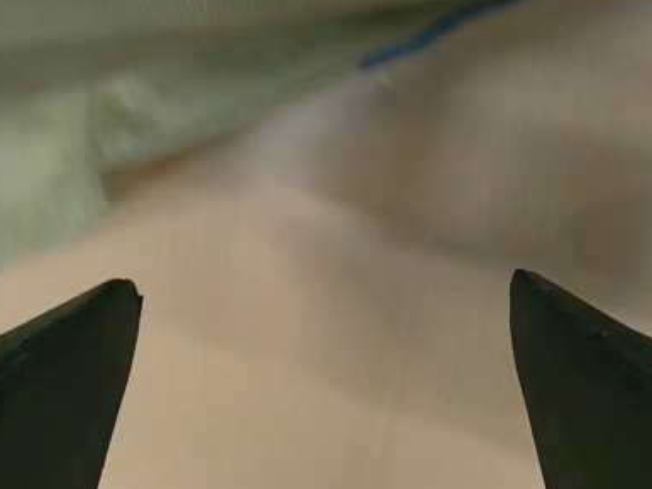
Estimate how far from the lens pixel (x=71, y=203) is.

21.2 centimeters

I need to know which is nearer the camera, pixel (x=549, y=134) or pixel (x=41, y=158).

pixel (x=549, y=134)

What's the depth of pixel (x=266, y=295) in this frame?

20.6 centimeters

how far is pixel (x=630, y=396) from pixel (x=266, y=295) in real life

13.2 centimeters

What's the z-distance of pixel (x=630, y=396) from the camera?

8.7 centimeters

